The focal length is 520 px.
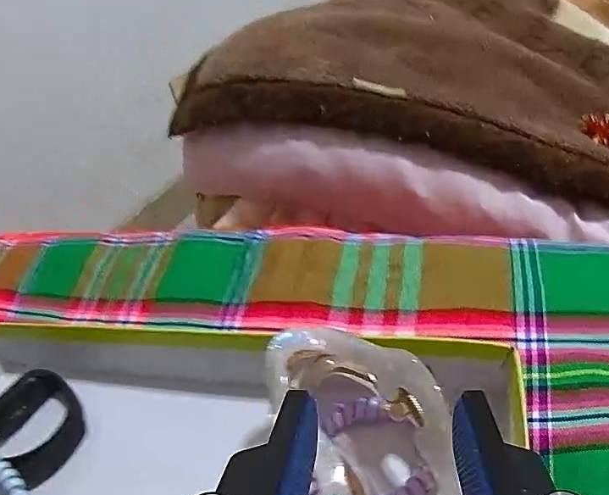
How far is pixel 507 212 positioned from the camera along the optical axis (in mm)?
319

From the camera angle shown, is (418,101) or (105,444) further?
(418,101)

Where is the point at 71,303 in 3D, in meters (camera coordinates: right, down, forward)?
(-0.143, 0.032, 0.295)

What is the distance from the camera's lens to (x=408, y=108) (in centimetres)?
34.7

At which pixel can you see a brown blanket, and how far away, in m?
[555,73], 0.391 m

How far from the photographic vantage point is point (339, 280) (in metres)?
0.251

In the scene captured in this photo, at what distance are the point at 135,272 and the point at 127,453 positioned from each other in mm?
117

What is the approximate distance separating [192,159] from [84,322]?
0.222m

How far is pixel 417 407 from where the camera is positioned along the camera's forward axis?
14.7 centimetres

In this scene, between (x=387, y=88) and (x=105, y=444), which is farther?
(x=387, y=88)

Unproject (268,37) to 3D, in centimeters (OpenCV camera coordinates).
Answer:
(-3.7, -19.0, 44.9)

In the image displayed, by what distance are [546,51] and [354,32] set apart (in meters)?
0.177

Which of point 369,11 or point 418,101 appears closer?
point 418,101

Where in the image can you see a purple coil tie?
(351, 412)

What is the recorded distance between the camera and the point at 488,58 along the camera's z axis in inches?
15.42

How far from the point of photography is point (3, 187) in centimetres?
86.6

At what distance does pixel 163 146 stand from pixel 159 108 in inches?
3.48

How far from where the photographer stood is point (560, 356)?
0.628 ft

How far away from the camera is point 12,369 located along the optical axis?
0.867 feet
